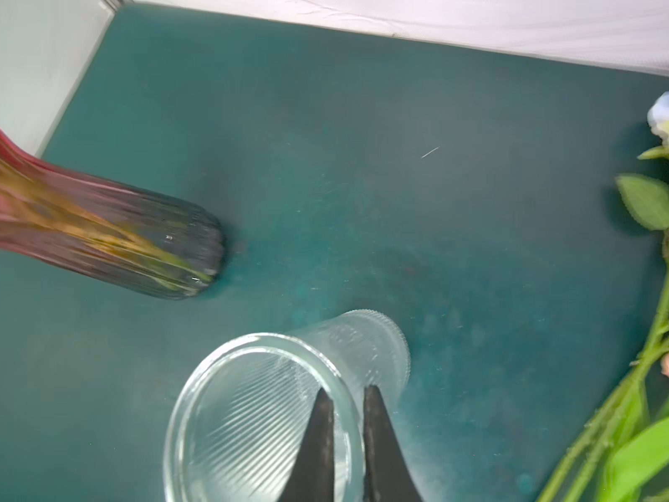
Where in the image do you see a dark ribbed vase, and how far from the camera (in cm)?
[85, 234], 22.1 cm

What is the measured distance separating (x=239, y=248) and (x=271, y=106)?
0.184 metres

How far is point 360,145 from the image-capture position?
334 mm

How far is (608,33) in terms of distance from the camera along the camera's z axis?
272 mm

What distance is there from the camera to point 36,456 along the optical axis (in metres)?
0.345

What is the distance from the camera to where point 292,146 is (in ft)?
1.170

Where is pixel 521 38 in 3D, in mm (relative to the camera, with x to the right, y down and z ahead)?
(212, -224, 309)

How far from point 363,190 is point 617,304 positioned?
0.828ft

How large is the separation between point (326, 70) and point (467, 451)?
42.6 centimetres

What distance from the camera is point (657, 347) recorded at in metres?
0.224

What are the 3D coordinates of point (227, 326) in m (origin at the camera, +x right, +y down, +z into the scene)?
(-0.121, 0.079, 0.324)

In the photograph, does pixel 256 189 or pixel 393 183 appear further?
pixel 256 189

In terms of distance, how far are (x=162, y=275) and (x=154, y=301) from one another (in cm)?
9.2

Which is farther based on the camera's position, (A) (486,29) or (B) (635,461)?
(A) (486,29)

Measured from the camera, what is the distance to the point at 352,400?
8.4 centimetres

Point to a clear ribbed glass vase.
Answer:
(264, 413)

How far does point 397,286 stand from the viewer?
0.288 meters

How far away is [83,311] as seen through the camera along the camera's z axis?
37.6cm

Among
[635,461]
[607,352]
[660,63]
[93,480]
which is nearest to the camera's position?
[635,461]
